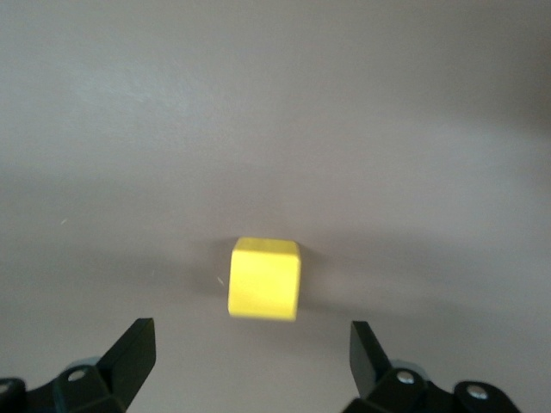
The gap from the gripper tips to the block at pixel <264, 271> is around 7.9cm.
